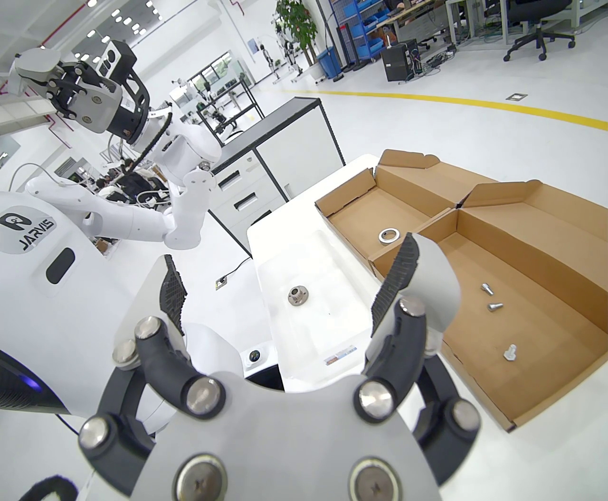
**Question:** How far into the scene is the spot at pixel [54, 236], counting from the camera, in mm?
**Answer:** 314 mm

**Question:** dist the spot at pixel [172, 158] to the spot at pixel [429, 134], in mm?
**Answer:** 2419 mm

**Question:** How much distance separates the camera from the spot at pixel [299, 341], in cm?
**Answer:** 51.0 cm

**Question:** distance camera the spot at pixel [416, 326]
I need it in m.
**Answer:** 0.072 m

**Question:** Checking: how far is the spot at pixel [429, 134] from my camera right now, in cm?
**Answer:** 206.7 cm

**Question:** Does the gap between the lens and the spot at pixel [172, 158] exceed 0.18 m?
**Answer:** yes

